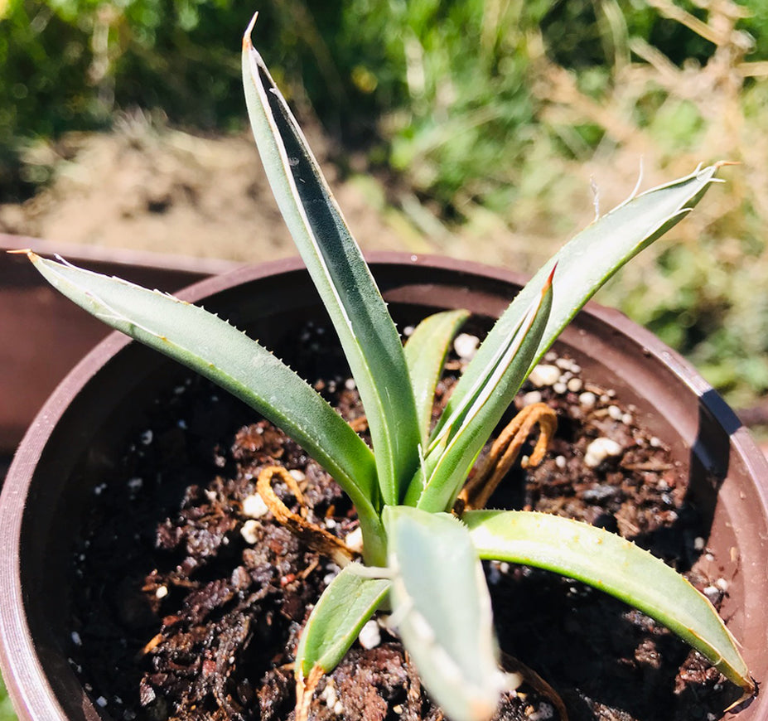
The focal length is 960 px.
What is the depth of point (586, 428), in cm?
26.4
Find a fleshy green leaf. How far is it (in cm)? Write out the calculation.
Pixel: (335, 277)
Edge pixels: (246, 31), (412, 472)
Size in the image = sqrt((412 - 246)**2 + (472 - 31)**2) = 471 px
True size ~ 9.5 cm
Depth = focal length * true size / size in the image = 960 * 9.5 / 471 = 19.4 cm
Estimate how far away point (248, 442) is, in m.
0.257
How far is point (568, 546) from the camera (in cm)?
19.3
